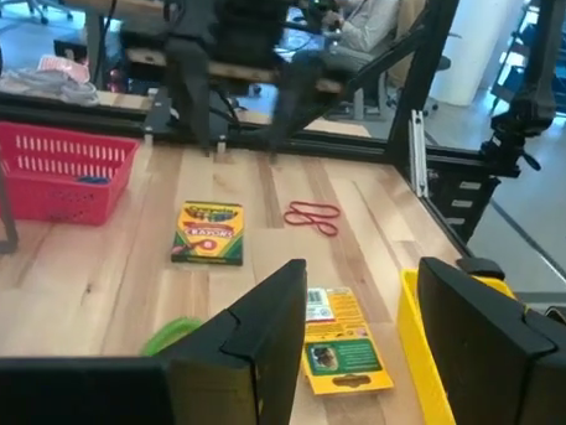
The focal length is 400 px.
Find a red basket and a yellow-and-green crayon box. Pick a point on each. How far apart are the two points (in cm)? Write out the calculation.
Red basket: at (51, 157), depth: about 47.2 cm
Yellow-and-green crayon box: at (208, 237), depth: about 43.3 cm
Difference in the image plane: about 22.0 cm
Depth difference = 47.2 - 43.3 = 3.9 cm
Total distance = sqrt(difference in the image plane^2 + depth difference^2) = sqrt(22.0^2 + 3.9^2) = 22.3 cm
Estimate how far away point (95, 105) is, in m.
0.626
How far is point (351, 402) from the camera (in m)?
0.315
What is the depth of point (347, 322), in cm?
37.0
